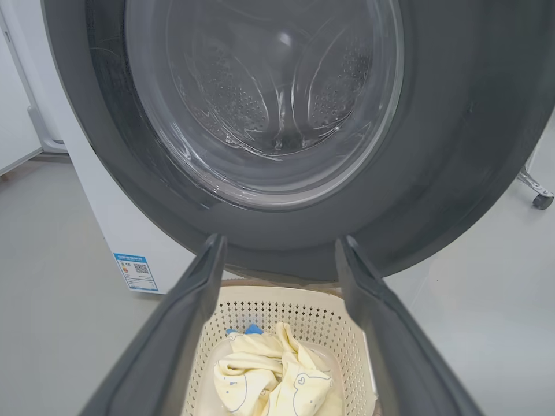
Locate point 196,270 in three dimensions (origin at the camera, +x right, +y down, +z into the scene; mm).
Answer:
(-25, 20, 91)

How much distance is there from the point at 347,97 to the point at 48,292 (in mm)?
739

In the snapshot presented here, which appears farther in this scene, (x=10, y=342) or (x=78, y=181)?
(x=78, y=181)

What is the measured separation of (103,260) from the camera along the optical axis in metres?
0.714

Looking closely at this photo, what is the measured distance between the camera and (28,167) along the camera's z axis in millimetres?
1123

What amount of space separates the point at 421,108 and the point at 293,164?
0.179 meters

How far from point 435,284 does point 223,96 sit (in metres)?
0.620

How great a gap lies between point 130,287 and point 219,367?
1.039 feet

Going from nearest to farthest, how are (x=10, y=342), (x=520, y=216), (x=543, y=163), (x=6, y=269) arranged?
(x=10, y=342)
(x=6, y=269)
(x=520, y=216)
(x=543, y=163)

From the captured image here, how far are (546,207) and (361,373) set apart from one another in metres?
0.982

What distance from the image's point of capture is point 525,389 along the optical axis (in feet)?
1.565

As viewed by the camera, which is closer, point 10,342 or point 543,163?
point 10,342

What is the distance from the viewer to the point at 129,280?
0.585 metres

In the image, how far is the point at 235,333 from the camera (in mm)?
478

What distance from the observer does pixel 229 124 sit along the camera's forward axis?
1.351 feet

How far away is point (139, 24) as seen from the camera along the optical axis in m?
0.320

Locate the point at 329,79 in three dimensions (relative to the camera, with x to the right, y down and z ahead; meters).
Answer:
(0.067, -0.164, 0.361)

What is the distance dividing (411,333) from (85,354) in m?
0.645

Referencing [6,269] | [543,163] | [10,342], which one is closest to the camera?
[10,342]

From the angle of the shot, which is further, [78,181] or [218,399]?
[78,181]

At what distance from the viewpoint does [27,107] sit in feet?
3.422

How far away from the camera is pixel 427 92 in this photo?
285 millimetres

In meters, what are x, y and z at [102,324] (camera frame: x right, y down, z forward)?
(-0.352, 0.235, 0.573)
